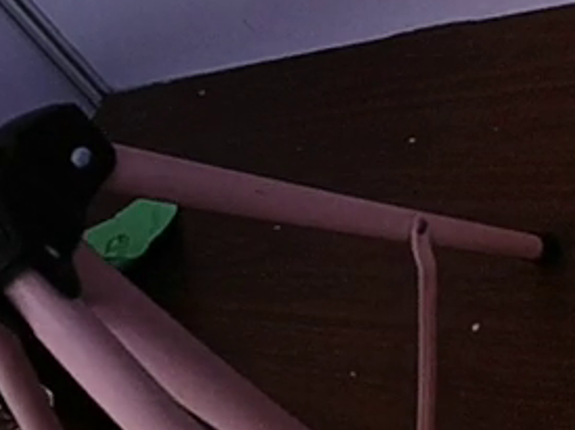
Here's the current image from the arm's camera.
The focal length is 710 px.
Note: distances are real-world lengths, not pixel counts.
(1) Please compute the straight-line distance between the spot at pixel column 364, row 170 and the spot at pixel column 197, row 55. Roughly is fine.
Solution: About 34 cm apart.
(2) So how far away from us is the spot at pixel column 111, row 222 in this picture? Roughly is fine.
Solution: About 68 cm from the camera.
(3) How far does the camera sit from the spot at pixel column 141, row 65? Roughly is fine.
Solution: The spot at pixel column 141, row 65 sits about 86 cm away.
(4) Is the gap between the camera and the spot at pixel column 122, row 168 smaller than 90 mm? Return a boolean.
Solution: false
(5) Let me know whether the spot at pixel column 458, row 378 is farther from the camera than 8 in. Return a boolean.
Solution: true
